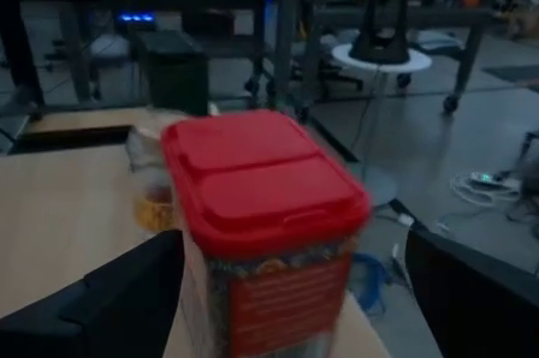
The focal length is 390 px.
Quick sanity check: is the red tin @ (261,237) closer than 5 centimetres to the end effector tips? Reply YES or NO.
YES

